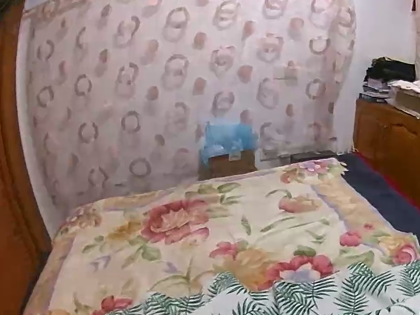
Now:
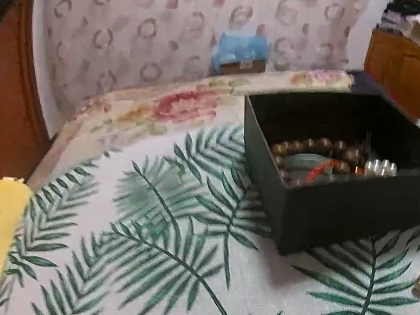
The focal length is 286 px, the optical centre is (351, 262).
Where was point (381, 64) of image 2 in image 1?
[370, 135]
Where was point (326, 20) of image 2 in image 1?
[309, 99]
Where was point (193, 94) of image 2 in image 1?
[183, 204]
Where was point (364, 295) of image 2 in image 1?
out of view
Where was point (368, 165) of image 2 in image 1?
out of view
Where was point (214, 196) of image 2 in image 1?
out of view
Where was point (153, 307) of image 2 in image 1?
out of view
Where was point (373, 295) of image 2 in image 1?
out of view
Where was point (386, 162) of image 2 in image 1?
out of view
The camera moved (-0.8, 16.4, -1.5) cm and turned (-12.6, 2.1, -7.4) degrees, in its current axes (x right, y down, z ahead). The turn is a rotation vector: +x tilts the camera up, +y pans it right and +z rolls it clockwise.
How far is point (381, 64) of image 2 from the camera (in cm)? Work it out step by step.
Match in image 1: (370, 135)
Lens distortion: too large to triangulate
Estimated depth: about 173.4 cm
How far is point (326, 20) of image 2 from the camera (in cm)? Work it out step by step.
Match in image 1: (309, 99)
Lens distortion: too large to triangulate
Estimated depth: about 145.5 cm
